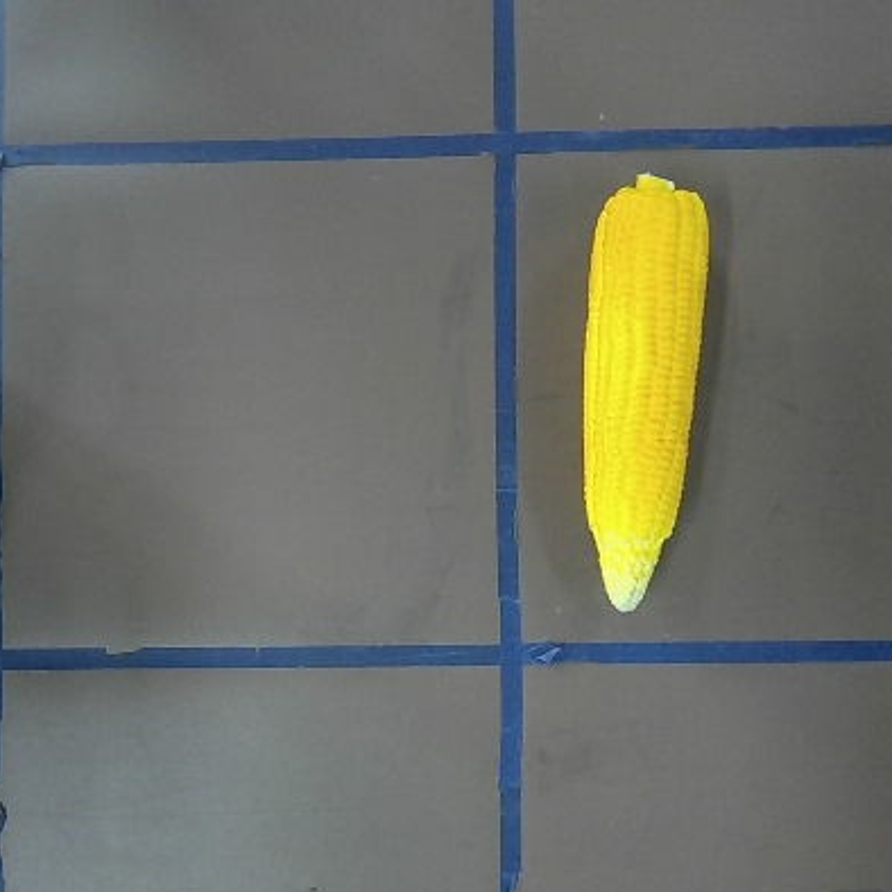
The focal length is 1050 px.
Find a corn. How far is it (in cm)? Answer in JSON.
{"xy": [653, 243], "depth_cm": 43.7}
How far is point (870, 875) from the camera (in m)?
0.480
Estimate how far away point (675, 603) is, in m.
0.483
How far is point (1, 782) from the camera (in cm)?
49.3
